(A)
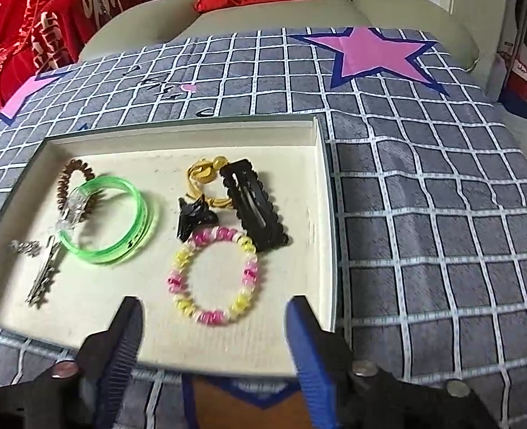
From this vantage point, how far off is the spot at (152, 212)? 10.5 inches
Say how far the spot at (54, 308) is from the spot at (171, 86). 11.7 inches
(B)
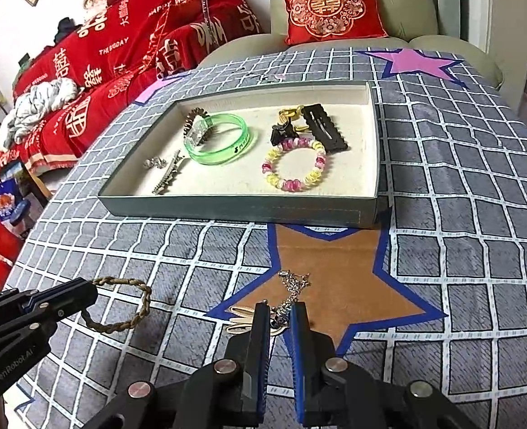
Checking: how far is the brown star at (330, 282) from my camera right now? 7.3 inches
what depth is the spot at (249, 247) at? 8.6 inches
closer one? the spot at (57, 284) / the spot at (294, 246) The spot at (294, 246)
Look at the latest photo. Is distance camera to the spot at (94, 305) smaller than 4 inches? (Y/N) N
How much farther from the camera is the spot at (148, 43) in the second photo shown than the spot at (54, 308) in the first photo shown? 46.2 inches
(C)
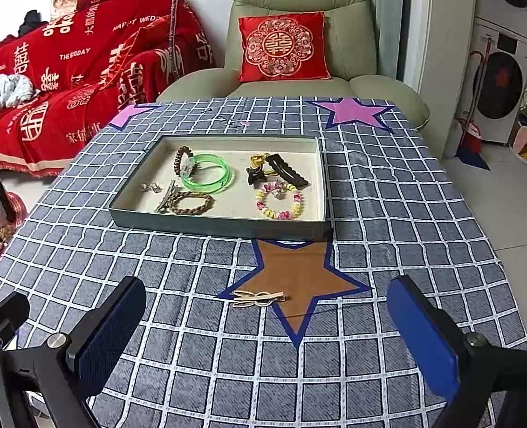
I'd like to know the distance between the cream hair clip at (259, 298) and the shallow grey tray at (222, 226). 3.9 inches
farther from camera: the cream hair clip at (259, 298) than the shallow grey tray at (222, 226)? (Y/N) N
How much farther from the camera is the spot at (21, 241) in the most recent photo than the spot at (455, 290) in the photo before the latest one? 7.6 inches
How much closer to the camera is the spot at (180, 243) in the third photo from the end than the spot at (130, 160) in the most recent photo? 10.3 inches
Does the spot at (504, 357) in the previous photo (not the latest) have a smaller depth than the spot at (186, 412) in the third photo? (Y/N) Y
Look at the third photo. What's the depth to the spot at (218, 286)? 12.0 inches
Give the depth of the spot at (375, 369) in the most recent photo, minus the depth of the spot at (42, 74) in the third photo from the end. -11.1 inches
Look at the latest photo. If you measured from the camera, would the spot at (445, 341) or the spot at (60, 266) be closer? The spot at (445, 341)
